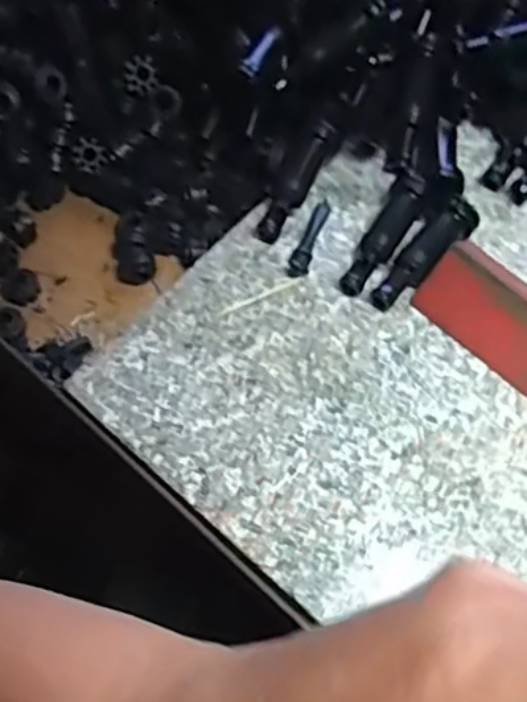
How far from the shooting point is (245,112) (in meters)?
0.458

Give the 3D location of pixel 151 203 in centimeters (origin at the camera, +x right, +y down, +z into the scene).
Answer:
(-6.4, -7.9, 46.0)

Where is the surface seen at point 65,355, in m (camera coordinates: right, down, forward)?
(-0.106, 0.004, 0.423)

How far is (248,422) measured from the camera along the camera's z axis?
38.8 centimetres

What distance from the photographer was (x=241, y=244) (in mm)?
436

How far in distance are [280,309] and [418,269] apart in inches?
2.84

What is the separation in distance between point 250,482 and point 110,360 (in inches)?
3.79

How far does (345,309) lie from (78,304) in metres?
0.147

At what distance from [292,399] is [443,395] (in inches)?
2.94

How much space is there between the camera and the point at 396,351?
410mm

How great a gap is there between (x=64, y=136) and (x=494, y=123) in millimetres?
235

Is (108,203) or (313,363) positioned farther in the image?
(108,203)

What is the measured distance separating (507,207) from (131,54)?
223 millimetres

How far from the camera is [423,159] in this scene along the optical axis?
1.492ft

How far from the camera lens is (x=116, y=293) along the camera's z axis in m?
0.448

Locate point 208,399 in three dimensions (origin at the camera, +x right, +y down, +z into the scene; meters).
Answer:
(-0.028, 0.025, 0.393)

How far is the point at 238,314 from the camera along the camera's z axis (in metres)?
0.415

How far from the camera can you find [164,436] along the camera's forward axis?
0.384 m

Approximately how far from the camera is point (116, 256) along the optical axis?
0.458 meters

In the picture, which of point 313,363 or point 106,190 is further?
point 106,190

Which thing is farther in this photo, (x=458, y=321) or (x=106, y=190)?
(x=106, y=190)
